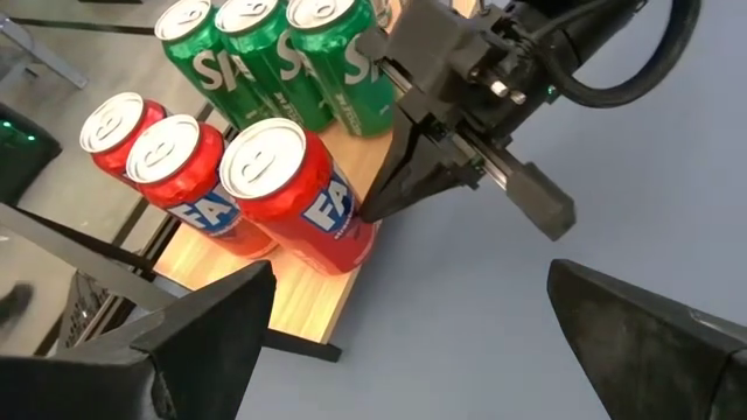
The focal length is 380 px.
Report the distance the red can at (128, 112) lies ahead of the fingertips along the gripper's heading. 18.3cm
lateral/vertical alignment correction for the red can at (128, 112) left by 19.0cm, up by 3.2cm
